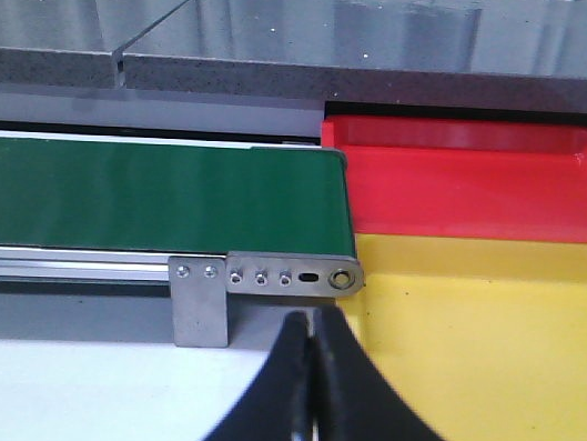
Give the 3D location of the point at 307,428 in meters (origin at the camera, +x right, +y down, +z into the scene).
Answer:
(0.002, 0.030, 0.081)

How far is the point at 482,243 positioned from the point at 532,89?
258 mm

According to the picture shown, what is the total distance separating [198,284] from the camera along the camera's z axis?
1.071 feet

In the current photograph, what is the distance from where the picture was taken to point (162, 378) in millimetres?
330

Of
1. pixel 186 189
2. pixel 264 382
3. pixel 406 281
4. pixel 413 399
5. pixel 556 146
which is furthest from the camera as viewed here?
pixel 556 146

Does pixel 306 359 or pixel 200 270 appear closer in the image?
pixel 306 359

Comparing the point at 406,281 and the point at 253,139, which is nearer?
the point at 406,281

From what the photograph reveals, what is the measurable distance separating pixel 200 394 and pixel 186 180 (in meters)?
0.152

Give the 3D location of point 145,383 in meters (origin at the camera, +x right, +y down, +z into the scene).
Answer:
(-0.086, 0.095, 0.326)

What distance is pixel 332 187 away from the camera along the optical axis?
0.397 meters

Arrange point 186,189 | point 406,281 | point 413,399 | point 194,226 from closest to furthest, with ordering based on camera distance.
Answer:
1. point 413,399
2. point 194,226
3. point 186,189
4. point 406,281

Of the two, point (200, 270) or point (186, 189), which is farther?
point (186, 189)

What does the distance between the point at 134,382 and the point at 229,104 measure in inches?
14.14

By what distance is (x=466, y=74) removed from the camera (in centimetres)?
57.3

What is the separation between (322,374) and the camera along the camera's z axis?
91mm

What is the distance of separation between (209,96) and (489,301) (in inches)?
14.53

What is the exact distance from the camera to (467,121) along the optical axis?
61.0 cm

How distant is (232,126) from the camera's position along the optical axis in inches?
24.83

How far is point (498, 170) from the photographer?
0.583 m

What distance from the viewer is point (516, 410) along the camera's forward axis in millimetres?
314

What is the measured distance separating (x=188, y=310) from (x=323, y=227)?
3.85 inches

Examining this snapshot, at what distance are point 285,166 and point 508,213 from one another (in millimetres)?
224

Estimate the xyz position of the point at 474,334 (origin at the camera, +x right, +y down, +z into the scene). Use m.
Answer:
(0.121, 0.076, 0.365)
